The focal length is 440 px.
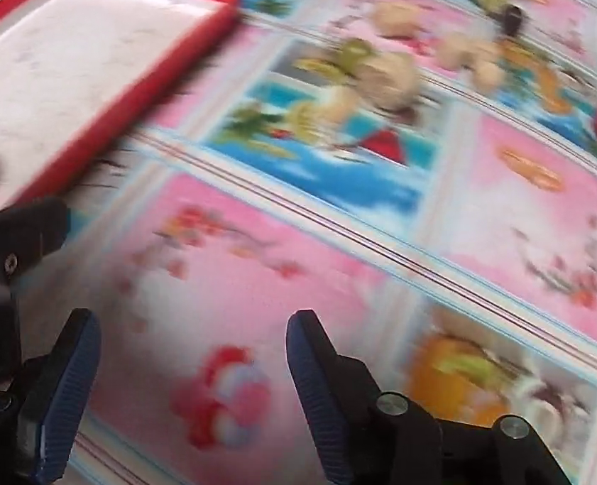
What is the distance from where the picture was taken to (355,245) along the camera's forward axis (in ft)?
0.701

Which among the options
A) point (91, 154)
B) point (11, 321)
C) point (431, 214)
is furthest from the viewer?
point (431, 214)

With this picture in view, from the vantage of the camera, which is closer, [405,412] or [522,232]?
[405,412]

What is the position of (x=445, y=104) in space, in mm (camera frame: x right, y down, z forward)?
(104, -90, 276)

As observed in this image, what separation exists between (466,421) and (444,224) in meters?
0.101

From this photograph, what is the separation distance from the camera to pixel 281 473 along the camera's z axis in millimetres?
155

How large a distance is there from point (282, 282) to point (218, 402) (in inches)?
2.39

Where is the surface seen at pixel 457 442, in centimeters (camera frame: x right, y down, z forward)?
(3.4, 4.0, 7.8)

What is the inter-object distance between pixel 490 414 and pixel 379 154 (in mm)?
152

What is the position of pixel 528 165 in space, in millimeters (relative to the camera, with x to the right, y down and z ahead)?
(155, -45, 257)

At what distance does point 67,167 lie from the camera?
0.636 feet

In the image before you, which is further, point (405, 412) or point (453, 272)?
point (453, 272)

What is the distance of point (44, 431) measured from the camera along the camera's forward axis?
0.209 feet

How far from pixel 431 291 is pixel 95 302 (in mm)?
158

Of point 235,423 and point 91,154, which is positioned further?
point 91,154

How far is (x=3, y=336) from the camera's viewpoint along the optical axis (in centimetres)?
7.0

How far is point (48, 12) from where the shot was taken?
0.300m

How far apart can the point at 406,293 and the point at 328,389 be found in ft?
0.404

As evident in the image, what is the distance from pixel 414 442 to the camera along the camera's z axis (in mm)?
73

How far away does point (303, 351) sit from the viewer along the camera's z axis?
10.7 cm

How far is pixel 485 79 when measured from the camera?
0.900 ft

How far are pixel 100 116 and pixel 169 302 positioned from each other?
0.102 m

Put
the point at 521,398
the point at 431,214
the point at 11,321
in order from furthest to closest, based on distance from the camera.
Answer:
the point at 431,214 > the point at 521,398 > the point at 11,321
